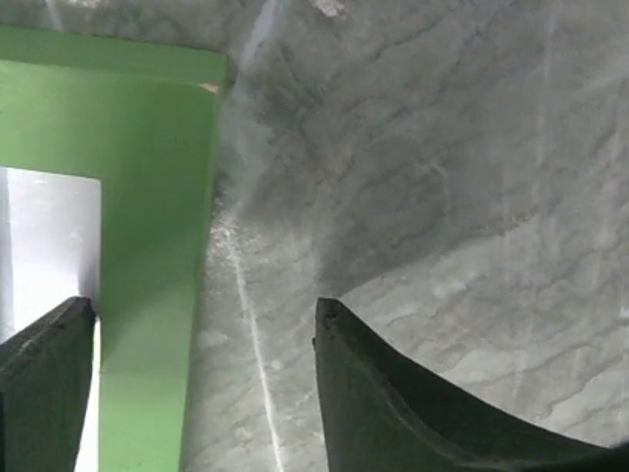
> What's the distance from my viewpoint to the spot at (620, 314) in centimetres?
approx. 16.5 cm
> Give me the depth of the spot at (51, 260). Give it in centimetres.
approx. 14.3 cm
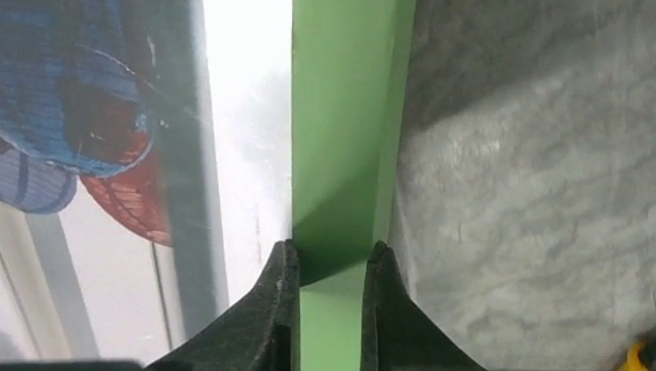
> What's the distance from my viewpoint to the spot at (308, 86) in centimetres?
approx. 12.6 cm
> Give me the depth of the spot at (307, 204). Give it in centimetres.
approx. 13.5 cm
